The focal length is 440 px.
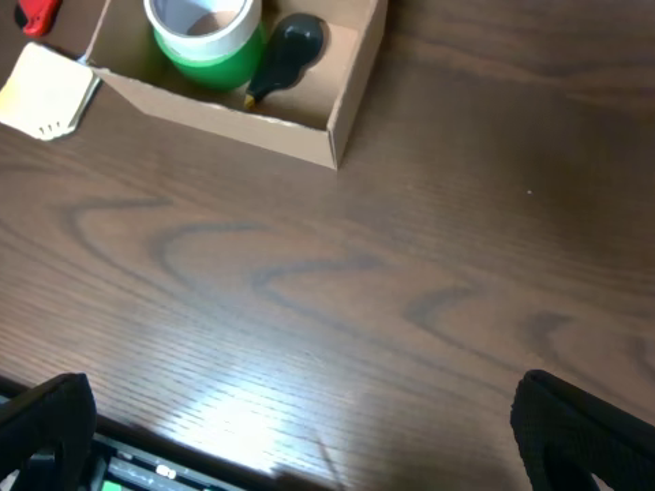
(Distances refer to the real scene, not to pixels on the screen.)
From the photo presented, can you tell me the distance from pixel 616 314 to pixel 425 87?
24.1 cm

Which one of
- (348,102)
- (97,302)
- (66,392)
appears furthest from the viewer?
(97,302)

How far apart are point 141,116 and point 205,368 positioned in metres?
0.241

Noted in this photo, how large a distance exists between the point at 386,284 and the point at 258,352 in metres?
0.124

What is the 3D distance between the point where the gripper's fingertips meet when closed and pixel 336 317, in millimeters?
282

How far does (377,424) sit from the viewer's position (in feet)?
1.195

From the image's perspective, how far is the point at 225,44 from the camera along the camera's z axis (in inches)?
12.39

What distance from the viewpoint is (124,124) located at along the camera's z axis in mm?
406

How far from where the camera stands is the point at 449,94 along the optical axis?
389 millimetres

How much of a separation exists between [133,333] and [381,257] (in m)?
0.230

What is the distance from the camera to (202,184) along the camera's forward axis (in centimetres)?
39.5

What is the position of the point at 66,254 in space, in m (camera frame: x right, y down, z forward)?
(-0.245, 0.008, 0.398)

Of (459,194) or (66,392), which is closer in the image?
(66,392)

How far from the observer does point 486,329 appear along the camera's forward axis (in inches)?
14.44

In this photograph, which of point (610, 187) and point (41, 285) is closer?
point (610, 187)

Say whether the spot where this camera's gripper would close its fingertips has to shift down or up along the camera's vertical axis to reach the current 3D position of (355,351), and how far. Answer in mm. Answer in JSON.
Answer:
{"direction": "down", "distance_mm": 54}

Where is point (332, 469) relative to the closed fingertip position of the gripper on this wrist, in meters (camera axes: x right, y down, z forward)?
(0.009, 0.149, 0.268)

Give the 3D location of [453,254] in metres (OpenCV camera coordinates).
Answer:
(0.104, 0.007, 0.375)

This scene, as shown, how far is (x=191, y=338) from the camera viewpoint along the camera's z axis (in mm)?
382

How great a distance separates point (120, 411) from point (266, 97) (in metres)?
0.309

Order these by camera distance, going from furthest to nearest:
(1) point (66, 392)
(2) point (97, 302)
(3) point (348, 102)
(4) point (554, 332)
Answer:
(2) point (97, 302)
(4) point (554, 332)
(3) point (348, 102)
(1) point (66, 392)

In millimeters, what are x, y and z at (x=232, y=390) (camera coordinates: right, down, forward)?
(-82, 124, 375)

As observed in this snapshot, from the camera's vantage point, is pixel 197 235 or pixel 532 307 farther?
pixel 197 235

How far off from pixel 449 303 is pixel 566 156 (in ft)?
0.513

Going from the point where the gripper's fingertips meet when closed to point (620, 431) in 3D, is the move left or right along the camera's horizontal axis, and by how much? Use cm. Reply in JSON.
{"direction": "right", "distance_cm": 4.9}

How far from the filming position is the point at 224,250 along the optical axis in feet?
1.273

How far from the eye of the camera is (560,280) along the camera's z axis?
367 millimetres
